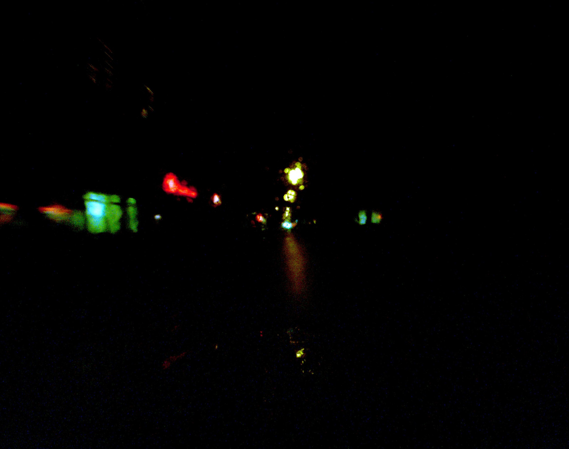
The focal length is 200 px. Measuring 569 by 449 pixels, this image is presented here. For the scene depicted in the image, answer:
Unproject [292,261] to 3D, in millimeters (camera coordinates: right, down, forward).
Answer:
(286, 1506, 8552)

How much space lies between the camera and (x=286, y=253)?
35.7 feet

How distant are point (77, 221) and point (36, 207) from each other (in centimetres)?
375

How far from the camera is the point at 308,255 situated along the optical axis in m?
9.98

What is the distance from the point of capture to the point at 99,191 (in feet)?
31.2

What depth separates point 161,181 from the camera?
11.6 meters

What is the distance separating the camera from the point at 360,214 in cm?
2492

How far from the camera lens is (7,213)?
678 cm

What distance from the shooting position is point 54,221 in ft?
26.2

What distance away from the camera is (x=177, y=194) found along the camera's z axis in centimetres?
1312

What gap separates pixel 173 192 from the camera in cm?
1267

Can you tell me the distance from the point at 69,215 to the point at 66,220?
509mm

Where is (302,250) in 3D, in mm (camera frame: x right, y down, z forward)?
(978, 1391, 11554)

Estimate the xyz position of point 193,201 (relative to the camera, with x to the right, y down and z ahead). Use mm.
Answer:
(-7083, -1949, 15398)
